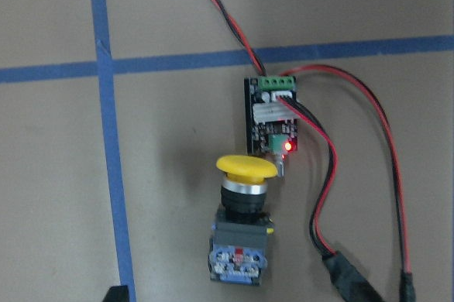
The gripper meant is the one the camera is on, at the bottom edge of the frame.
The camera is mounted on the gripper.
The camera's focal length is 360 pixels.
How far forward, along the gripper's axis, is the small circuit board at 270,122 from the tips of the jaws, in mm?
88 mm
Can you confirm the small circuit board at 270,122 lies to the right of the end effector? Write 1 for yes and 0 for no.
1
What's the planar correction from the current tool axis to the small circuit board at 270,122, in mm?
right by 28 mm / up by 75 mm
